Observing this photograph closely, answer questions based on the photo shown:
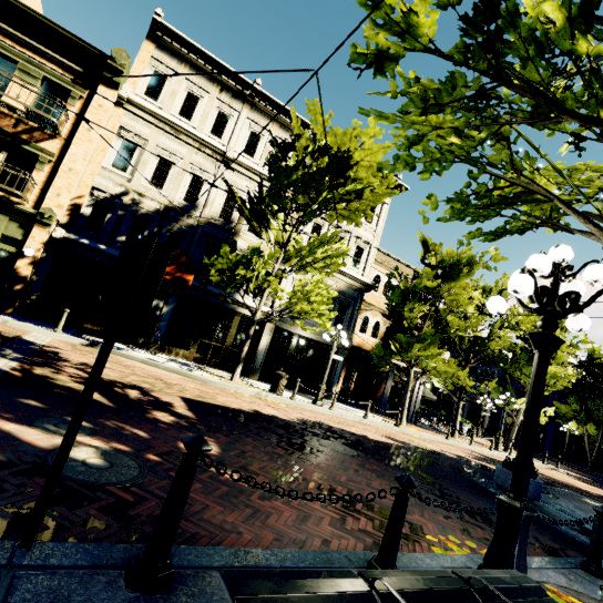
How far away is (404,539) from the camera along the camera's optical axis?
14.7ft

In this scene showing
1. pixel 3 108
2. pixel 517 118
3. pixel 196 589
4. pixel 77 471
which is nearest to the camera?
pixel 196 589

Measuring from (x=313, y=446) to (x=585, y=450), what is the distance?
40.6m

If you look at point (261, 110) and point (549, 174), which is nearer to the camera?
point (549, 174)

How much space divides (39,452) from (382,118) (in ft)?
20.2

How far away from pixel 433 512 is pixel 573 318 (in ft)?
12.7

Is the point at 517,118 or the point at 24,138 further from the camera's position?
the point at 24,138

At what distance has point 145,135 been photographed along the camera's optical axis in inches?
625

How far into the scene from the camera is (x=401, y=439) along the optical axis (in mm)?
14271

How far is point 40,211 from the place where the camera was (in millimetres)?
13246

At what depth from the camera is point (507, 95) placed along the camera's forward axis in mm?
4478

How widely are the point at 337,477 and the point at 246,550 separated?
370 centimetres

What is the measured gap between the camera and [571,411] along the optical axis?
109 ft

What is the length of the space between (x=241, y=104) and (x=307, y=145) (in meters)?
7.37

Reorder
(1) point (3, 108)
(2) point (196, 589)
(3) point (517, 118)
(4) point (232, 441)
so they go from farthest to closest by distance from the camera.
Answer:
(1) point (3, 108) > (4) point (232, 441) > (3) point (517, 118) > (2) point (196, 589)

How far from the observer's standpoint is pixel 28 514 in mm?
2694

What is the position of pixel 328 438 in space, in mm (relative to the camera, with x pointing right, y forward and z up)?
(718, 9566, -3645)

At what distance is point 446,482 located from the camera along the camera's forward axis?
8.67 meters

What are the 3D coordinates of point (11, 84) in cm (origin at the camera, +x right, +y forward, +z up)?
(-1104, 1327, 826)

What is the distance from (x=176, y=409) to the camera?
7.42 m

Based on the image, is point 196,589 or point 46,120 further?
point 46,120

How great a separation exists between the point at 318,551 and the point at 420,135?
5.56 m

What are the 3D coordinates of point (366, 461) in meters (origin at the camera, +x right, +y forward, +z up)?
(1.47, 8.19, -3.65)
